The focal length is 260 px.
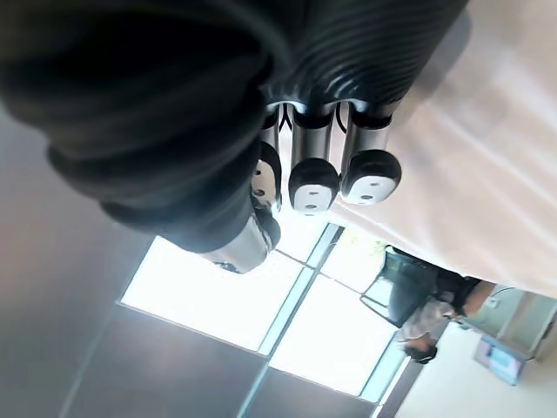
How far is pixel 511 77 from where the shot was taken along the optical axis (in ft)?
0.36

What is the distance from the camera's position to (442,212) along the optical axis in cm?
18.4

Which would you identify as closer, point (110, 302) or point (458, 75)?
point (458, 75)

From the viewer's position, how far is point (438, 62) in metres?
0.12

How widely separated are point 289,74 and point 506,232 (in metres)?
0.18

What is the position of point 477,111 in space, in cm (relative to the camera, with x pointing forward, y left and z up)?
(12.6, -9.9, 5.2)

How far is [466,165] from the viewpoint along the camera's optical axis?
0.15 m

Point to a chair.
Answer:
(418, 304)

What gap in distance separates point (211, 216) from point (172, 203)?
0.45 inches

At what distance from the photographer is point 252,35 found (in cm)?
5.0

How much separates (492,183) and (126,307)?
222.1 cm

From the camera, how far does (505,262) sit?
0.18 m

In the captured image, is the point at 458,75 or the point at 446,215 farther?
the point at 446,215

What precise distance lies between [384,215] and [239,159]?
6.95 inches

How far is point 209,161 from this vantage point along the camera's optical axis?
0.06m

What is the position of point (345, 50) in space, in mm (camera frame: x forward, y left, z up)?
(67, -18, 43)

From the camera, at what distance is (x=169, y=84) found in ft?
0.14

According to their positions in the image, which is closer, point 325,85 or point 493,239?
point 325,85

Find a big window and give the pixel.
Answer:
[262,297]
